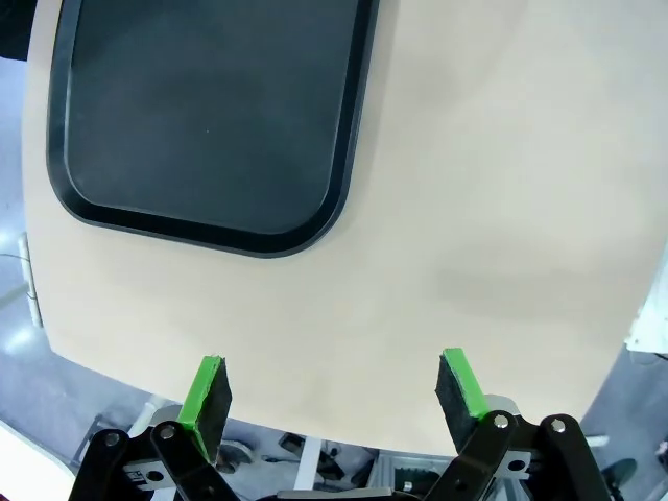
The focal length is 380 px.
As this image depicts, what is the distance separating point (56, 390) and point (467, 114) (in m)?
2.48

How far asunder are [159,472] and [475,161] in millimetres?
243

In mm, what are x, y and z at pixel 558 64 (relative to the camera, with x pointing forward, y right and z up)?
(205, 157, 134)

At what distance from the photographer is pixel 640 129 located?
0.21 m

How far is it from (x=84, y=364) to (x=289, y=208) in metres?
0.32

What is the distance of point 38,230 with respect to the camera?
30.2 cm

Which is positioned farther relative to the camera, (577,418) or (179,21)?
(577,418)

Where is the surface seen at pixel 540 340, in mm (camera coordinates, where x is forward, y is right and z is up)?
(275, 171, -69)

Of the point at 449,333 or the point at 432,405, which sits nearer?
the point at 449,333

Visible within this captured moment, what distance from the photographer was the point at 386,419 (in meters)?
0.32

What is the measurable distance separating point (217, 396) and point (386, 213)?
0.17 meters

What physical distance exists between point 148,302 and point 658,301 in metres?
0.60

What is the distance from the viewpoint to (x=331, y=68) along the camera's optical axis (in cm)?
22.5

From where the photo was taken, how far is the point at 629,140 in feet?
0.70

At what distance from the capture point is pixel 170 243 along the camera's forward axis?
0.29 m

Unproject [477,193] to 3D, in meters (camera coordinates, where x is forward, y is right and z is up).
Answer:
(0.244, 0.099, 0.044)

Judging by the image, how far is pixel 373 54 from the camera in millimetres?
221

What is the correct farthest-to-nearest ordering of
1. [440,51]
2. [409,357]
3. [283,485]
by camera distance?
1. [283,485]
2. [409,357]
3. [440,51]

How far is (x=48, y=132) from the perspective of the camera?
0.25 meters

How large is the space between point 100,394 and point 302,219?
79.56 inches

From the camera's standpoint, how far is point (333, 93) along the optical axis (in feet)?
0.76

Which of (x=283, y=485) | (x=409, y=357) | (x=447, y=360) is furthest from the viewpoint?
(x=283, y=485)

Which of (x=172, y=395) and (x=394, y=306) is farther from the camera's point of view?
(x=172, y=395)
